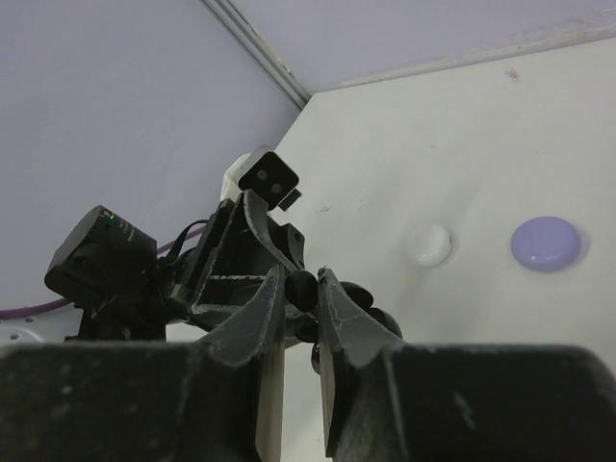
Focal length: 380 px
If the arm must stay on the far side of the white rounded puck at pixel x=428, y=245 from the lilac puck at pixel x=546, y=243, which side of the white rounded puck at pixel x=428, y=245 should it be on, left or right? Return JSON. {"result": "left"}
The white rounded puck at pixel x=428, y=245 would fall on which page of a book spread, right or left, if the image is printed mirrored? Return JSON. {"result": "left"}
Where should a robot be, left or right of the lilac puck at pixel x=546, y=243, to push it away from the side edge of the picture it's nearest? Return JSON. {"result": "right"}
